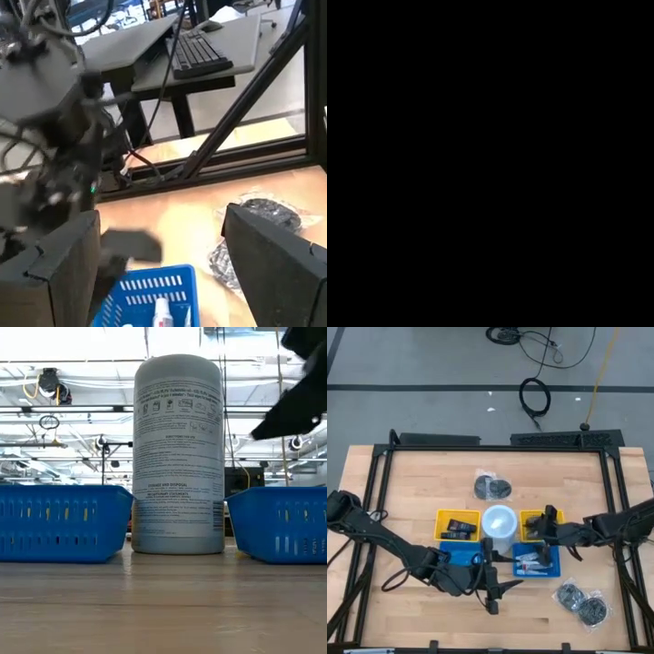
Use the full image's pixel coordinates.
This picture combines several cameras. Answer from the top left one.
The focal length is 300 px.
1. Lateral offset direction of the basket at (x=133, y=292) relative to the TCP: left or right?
left
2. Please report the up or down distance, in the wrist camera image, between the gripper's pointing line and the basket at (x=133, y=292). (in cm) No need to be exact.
21 down
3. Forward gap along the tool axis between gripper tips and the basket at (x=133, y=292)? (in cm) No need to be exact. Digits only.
19
